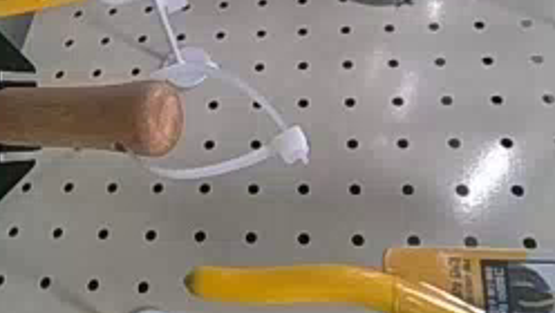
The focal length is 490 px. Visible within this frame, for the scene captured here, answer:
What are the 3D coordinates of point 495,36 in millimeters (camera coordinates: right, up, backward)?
(140, 78, -321)

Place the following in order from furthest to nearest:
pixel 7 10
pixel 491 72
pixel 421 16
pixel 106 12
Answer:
pixel 106 12
pixel 421 16
pixel 491 72
pixel 7 10

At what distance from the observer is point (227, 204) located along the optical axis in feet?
0.926

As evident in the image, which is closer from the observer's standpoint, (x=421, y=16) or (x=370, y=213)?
(x=370, y=213)

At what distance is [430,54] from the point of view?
0.318 meters

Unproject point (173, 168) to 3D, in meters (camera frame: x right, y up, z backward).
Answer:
(-0.064, -0.007, -0.292)

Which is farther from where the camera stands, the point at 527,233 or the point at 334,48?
the point at 334,48

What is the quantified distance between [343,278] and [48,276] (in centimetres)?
18.4

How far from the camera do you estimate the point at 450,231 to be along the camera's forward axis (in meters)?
0.270

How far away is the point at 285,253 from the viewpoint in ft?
0.882

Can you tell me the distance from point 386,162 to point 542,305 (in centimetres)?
12.5

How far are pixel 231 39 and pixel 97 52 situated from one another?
9.9 cm

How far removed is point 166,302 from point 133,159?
0.091 metres

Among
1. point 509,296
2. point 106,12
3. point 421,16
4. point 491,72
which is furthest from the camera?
point 106,12

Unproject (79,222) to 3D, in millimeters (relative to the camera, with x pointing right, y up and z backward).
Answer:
(-118, -39, -283)

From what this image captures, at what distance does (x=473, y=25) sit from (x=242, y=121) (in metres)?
0.166

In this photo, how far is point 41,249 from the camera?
0.277 meters

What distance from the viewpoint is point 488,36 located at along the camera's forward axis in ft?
1.055

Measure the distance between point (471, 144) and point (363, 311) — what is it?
115mm

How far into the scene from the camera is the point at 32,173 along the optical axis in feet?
0.978

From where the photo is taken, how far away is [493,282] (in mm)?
178

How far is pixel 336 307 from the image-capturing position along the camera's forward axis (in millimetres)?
256

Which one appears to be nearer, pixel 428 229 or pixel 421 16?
pixel 428 229
